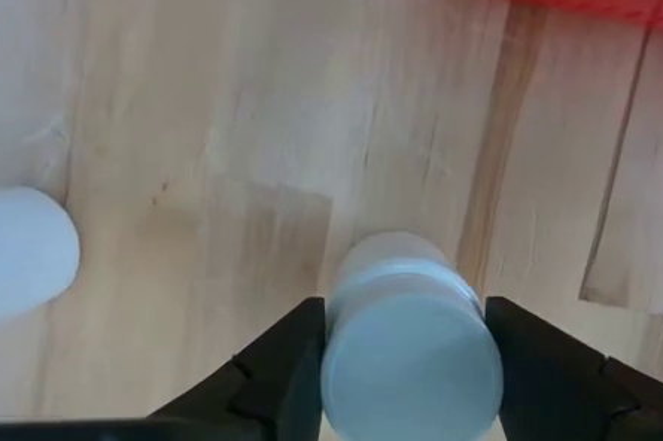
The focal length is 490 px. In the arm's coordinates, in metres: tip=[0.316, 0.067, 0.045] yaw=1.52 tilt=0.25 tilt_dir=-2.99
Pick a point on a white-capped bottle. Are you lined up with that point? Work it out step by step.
White-capped bottle: at (411, 371)
Where the gripper would land: (416, 326)
Offset right in the image ≈ -0.002 m
Offset up in the image ≈ -0.004 m
Image right, in the arm's axes = (cos(yaw), sin(yaw)) = (cos(1.52), sin(1.52)) = (0.051, 0.999)
Image up, in the arm's axes = (-sin(yaw), cos(yaw)) = (-0.999, 0.051)
Move = offset right × image right + offset up × image up = -0.002 × (0.051, 0.999) + (-0.004) × (-0.999, 0.051) = (0.004, -0.002) m
Goal = tip + move = (0.316, 0.067) + (0.004, -0.002) = (0.320, 0.065) m
Distance to move = √(0.004² + (-0.002)²) = 0.004 m
Lined up (within 0.02 m)? 0.004 < 0.02, so yes
